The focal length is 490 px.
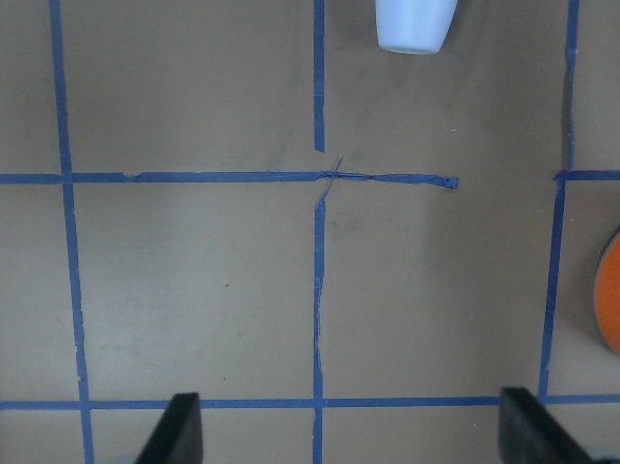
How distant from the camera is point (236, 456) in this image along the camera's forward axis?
1.693 feet

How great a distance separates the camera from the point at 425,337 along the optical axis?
0.498 meters

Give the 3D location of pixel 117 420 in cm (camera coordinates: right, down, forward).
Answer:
(-19.9, 19.5, 50.8)

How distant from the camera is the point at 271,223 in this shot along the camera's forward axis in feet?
1.569

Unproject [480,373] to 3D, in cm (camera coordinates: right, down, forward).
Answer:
(17.4, 14.6, 50.5)

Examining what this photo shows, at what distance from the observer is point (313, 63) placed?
0.456 metres

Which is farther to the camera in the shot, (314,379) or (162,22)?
(314,379)

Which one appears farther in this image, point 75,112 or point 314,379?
point 314,379

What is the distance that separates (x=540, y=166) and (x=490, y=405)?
0.819 ft

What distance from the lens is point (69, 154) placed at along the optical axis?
46.6cm

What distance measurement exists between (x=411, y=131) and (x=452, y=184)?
0.065m

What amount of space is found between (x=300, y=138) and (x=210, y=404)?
28.6 centimetres

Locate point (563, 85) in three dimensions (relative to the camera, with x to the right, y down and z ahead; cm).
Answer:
(24.0, -13.9, 46.2)

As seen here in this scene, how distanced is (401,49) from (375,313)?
251 mm

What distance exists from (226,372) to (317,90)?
0.295m

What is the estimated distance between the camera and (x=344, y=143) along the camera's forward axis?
467mm

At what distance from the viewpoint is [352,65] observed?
45.7 cm

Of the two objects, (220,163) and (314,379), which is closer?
(220,163)

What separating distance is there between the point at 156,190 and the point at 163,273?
0.271ft

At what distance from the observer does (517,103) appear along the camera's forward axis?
18.26 inches

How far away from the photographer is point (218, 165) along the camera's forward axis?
0.469 metres
